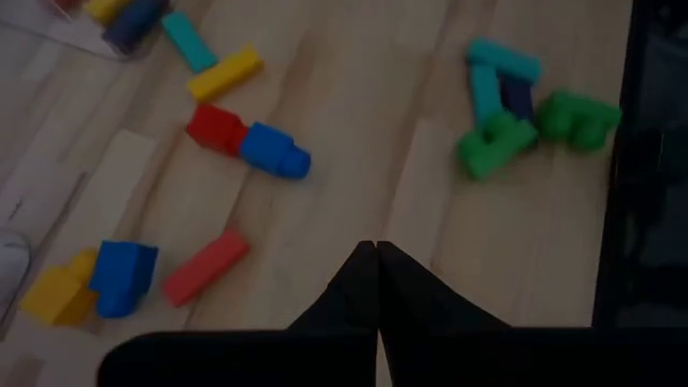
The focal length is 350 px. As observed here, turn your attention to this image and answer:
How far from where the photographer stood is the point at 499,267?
0.315 m

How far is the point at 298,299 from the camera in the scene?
0.988 ft

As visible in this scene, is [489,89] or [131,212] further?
[489,89]

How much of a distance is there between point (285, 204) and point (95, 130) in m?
0.200

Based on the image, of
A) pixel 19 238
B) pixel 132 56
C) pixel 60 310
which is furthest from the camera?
pixel 132 56

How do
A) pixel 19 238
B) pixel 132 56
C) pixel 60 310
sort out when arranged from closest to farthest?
pixel 60 310 < pixel 19 238 < pixel 132 56

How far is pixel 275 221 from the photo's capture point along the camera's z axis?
1.042 ft

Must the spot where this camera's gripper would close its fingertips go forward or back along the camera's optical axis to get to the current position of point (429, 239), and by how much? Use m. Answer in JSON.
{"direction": "forward", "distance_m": 0.209}

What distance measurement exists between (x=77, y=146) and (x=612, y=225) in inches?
20.22

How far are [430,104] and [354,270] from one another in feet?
1.001

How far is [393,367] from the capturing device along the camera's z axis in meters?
0.079

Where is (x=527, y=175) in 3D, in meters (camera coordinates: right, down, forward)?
(0.176, -0.020, 0.338)

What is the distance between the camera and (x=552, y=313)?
0.306 m

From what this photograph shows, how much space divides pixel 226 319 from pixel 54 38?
1.120 ft

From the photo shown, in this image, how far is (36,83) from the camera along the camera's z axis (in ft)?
1.127

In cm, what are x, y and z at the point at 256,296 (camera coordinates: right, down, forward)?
(-7.8, 8.6, 30.1)

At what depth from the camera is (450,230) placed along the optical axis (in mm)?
321

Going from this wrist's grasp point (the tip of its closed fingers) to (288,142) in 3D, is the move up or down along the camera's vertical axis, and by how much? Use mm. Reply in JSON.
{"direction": "up", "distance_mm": 66}

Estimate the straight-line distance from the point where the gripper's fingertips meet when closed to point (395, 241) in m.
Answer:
0.212

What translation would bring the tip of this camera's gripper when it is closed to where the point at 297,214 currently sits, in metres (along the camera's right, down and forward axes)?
(-0.055, -0.003, 0.210)

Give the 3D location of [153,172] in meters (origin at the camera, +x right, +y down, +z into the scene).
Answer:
(-0.182, -0.023, 0.325)

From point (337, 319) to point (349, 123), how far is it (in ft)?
0.986

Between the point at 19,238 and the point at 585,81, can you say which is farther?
the point at 585,81

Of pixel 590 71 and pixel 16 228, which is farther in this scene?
pixel 590 71

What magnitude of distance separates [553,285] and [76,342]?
0.414m

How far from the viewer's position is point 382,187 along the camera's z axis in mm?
330

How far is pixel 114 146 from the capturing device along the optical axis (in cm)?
33.0
